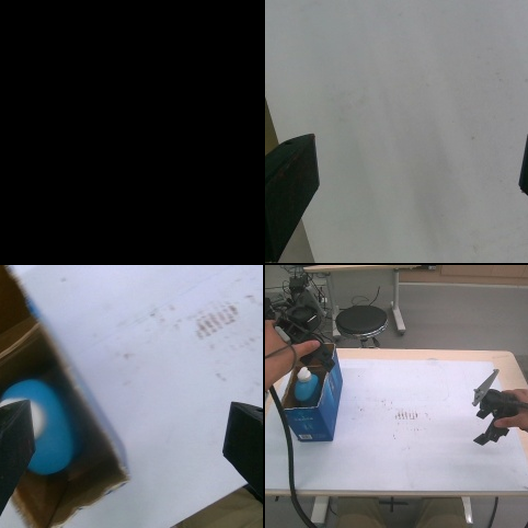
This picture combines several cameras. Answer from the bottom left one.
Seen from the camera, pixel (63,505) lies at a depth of 24.4 centimeters.
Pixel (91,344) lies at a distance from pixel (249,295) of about 25.7 centimeters.
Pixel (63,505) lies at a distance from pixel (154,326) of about 27.8 centimeters.
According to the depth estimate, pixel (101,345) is 36.5 centimeters from the camera.
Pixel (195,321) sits 38.0 centimeters from the camera.
